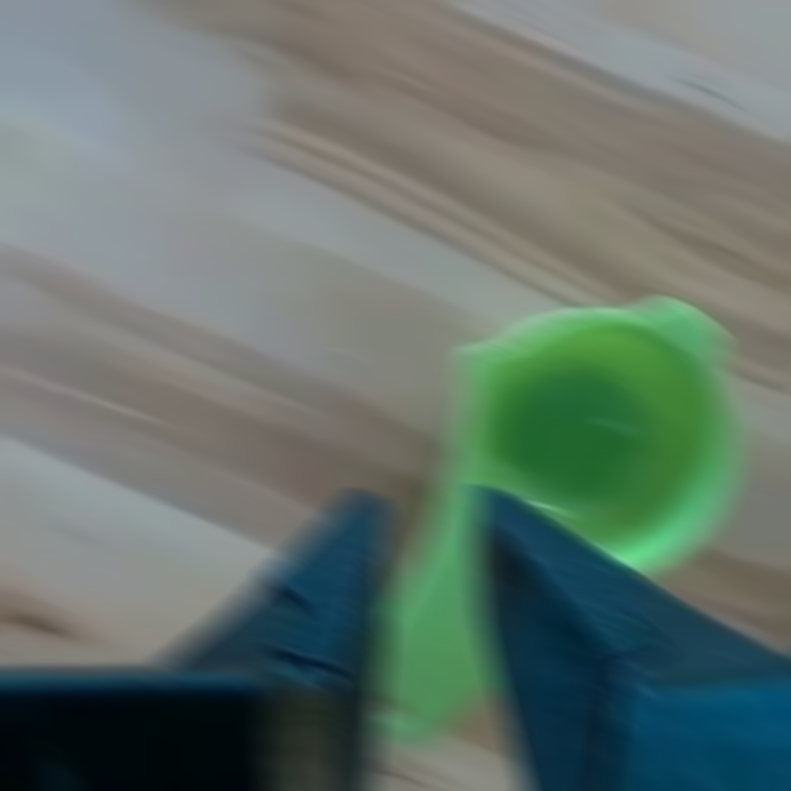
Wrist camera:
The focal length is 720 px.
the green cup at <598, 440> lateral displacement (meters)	0.050 right
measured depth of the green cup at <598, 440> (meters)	0.190
